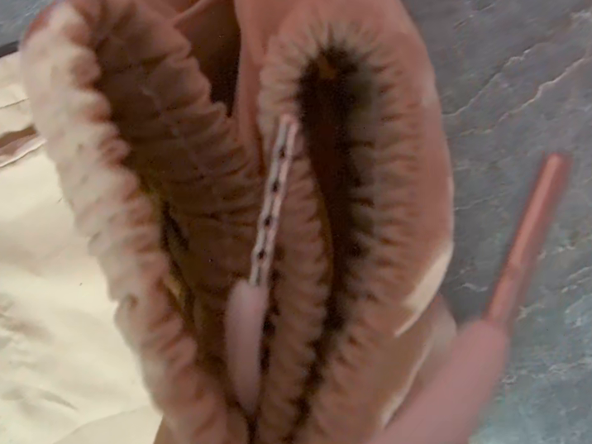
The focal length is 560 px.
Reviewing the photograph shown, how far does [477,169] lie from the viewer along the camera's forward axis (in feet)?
1.083

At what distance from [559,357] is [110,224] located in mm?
322

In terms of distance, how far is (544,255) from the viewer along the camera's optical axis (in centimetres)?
33.6

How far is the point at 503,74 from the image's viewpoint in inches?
12.68

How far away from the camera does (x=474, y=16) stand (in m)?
0.318

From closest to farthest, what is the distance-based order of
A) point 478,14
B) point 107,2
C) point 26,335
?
point 107,2, point 478,14, point 26,335

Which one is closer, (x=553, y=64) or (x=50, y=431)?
(x=553, y=64)

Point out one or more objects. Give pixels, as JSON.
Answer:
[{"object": "gathered waistband", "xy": [127, 197]}]

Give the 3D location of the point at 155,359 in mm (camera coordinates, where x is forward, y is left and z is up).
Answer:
(83, 21, -18)

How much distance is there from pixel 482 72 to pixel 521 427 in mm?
192

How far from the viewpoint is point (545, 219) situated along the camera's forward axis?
328mm

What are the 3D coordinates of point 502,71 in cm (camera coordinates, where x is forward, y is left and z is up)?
(32.2, -11.8, 8.3)

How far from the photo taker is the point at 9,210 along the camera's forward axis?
1.112 feet

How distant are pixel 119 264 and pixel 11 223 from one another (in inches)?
11.72

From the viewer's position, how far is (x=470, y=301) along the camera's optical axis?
1.119 feet

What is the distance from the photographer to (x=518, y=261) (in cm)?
33.1

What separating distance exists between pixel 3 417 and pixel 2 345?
4.3cm

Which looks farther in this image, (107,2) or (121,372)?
(121,372)
